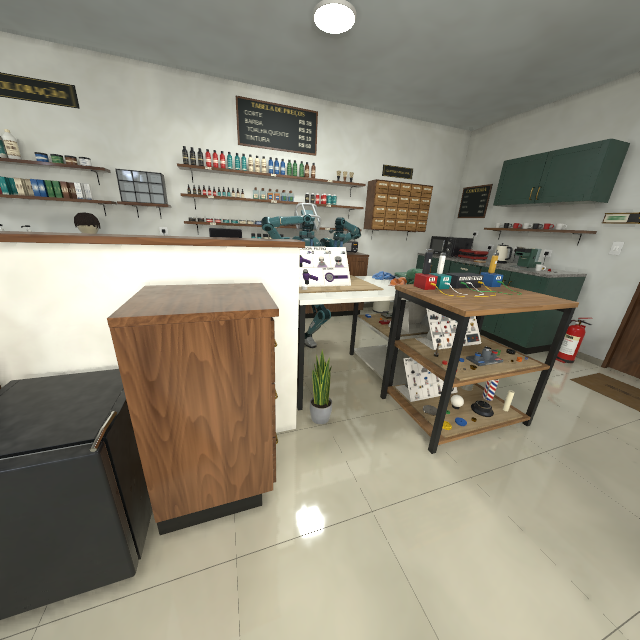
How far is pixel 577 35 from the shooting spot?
1.96 meters

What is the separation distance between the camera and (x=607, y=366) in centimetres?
269.3

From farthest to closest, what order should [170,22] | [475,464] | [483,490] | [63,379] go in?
[170,22] > [475,464] > [483,490] > [63,379]

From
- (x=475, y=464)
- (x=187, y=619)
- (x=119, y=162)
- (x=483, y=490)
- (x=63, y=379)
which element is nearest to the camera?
(x=187, y=619)

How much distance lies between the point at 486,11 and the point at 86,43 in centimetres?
323.0

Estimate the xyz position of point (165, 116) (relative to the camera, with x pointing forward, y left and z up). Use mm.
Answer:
(2744, 1594, 2100)

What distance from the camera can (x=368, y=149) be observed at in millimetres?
3516

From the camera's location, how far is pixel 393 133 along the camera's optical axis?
3554mm

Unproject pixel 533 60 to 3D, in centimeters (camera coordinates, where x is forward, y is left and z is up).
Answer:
(226.3, -181.7, 220.8)

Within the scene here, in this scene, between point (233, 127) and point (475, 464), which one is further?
point (233, 127)

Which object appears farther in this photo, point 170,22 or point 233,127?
point 233,127

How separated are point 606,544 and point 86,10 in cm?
444.4

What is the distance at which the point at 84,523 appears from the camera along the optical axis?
2.639 ft

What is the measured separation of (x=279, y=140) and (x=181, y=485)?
11.377 ft

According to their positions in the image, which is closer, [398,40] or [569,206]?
[398,40]

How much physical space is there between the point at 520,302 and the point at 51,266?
2185 millimetres

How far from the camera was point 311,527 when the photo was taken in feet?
3.76

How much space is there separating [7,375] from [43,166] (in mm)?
2606

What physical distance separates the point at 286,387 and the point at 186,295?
0.80 meters

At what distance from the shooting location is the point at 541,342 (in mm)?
2907

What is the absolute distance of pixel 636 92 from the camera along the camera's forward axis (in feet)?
7.75

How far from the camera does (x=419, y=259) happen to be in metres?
4.29

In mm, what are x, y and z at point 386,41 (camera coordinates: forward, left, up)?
(2120, -530, 2221)
